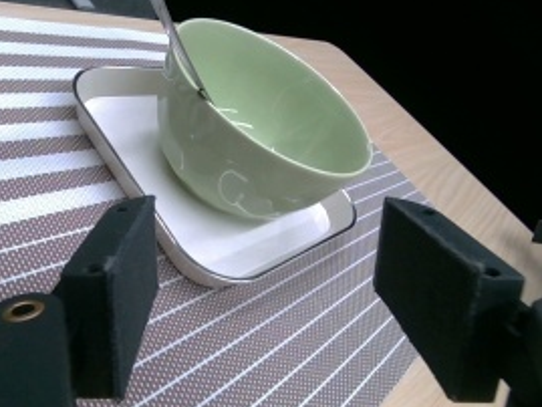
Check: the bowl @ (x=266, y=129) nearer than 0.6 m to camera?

yes

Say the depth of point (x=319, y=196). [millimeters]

218 mm

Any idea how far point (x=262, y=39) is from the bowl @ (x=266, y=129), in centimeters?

5.8 cm

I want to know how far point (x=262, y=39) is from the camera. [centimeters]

27.2 cm

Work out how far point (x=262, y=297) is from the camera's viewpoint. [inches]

8.9 in

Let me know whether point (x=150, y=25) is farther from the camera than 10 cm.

yes

